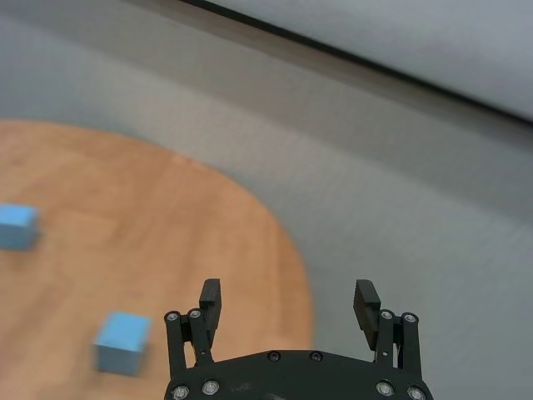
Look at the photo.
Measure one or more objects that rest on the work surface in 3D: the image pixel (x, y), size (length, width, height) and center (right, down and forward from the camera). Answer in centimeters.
blue cube: [120, 344]; [3.3, 2.9, 3.0]; [-10.8, 11.1, 24.7] cm

